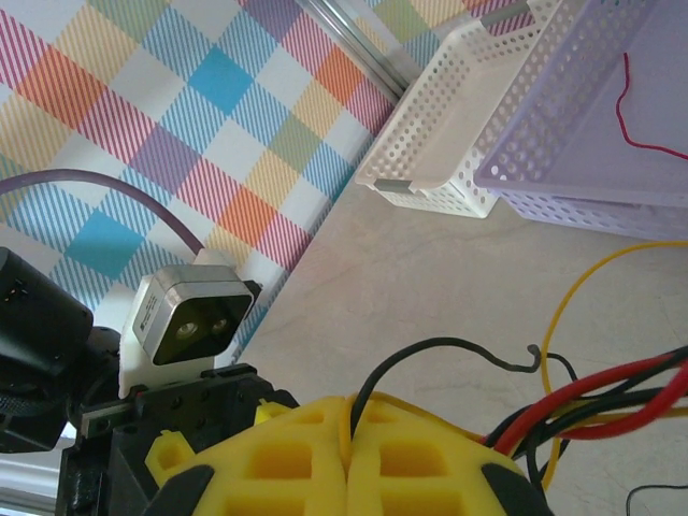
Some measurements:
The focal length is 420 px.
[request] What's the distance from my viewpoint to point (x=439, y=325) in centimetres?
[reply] 46.7 cm
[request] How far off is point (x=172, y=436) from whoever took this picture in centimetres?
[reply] 17.5 cm
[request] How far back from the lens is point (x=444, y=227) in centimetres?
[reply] 54.9 cm
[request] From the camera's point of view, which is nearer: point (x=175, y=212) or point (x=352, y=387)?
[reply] point (x=352, y=387)
